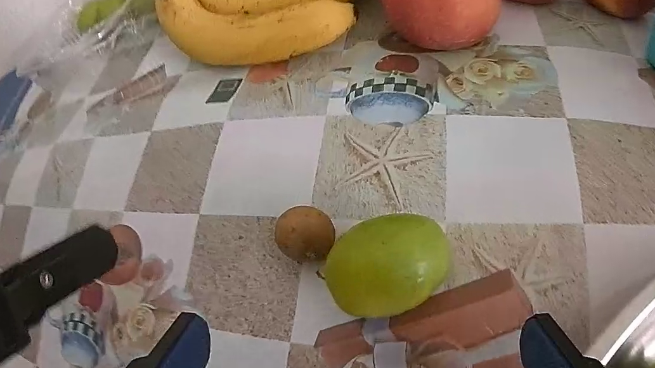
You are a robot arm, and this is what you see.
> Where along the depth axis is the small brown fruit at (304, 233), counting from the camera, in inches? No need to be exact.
That's 6 inches.
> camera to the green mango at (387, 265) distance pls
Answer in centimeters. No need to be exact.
Roughly 14 centimeters.
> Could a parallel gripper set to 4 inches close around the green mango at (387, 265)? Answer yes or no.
yes
